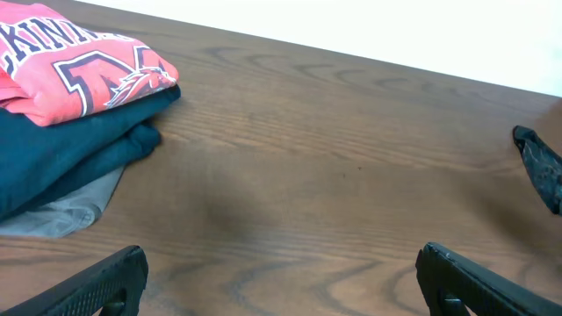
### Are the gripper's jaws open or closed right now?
The gripper is open, with its two jaws wide apart.

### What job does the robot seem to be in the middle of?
Folding or stacking clothes

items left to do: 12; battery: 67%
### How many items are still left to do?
12 items

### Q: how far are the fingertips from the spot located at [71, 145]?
290 mm

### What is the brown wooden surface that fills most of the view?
Table

